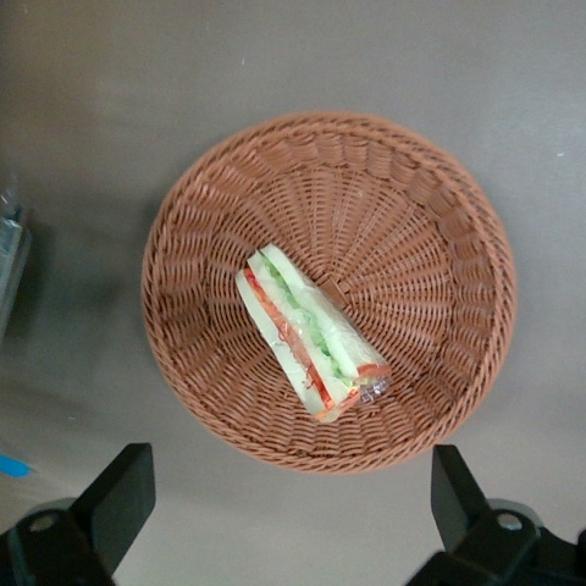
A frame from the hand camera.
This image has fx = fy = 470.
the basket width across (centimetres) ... 29
